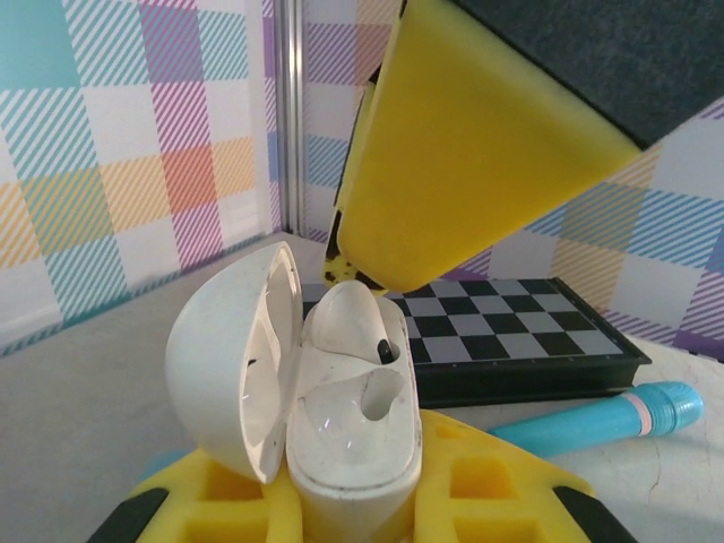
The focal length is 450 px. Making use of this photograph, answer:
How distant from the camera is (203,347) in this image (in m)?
0.06

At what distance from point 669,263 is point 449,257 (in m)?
0.64

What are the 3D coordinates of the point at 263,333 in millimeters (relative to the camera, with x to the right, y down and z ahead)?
(-15, 10, 72)

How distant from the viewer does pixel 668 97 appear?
52 millimetres

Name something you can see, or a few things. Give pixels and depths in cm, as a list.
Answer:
- lid (226, 363): 5.7 cm
- teal tube (617, 410): 37.7 cm
- white case (346, 436): 6.5 cm
- checkered board (509, 328): 47.6 cm

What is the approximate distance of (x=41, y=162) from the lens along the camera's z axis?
0.48 m

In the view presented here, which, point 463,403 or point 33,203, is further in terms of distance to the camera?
point 33,203

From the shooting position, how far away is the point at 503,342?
0.45 meters

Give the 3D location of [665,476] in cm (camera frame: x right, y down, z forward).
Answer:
(25.4, 16.7, 36.1)

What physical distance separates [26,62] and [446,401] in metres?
0.54

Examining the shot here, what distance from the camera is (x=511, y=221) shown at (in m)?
0.06

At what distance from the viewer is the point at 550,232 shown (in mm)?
635

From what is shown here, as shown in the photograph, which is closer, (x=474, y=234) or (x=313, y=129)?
(x=474, y=234)

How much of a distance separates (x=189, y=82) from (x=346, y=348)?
0.64m

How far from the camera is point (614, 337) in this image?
1.529 feet

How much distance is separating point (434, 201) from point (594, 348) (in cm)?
45.7

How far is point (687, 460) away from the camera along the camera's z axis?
1.238ft

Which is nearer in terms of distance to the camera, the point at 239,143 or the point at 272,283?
the point at 272,283
